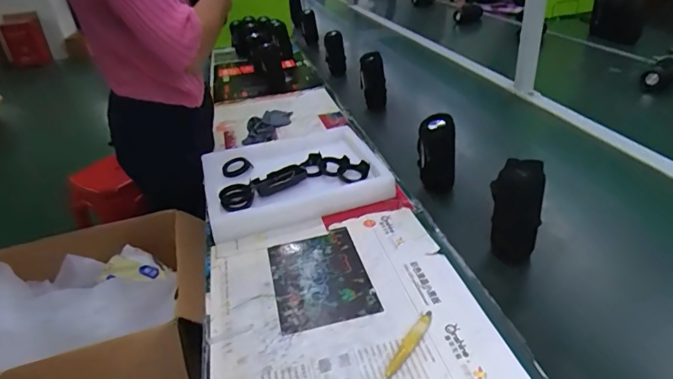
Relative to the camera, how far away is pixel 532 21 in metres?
1.244

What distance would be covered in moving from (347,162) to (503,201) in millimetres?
348

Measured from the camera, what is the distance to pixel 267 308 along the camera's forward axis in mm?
649

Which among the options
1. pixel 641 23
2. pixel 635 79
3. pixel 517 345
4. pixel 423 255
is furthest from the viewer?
pixel 641 23

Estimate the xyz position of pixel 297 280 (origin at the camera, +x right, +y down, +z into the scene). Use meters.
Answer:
(-0.062, 0.142, 0.693)

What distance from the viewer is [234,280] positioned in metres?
0.710

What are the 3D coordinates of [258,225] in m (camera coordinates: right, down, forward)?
(-0.142, 0.066, 0.810)

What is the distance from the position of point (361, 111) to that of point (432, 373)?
977 mm

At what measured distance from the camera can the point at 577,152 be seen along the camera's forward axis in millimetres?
1133

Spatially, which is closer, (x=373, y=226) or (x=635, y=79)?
(x=373, y=226)

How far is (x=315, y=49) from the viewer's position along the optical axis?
7.535ft

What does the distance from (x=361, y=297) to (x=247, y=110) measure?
0.966m

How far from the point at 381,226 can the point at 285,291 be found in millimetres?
219

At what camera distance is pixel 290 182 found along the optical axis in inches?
35.20

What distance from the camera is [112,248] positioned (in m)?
1.010

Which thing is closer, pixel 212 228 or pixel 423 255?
pixel 423 255

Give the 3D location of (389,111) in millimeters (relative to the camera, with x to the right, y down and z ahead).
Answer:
(158, -235, 1327)

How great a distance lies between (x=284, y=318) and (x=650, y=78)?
4.249ft

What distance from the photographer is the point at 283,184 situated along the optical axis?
89.0cm

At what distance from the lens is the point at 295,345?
58.7 cm

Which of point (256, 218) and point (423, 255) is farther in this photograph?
point (256, 218)

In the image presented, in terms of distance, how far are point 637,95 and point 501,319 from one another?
3.731ft

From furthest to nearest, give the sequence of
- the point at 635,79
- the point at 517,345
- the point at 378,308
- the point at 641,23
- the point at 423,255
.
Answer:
1. the point at 641,23
2. the point at 635,79
3. the point at 423,255
4. the point at 378,308
5. the point at 517,345
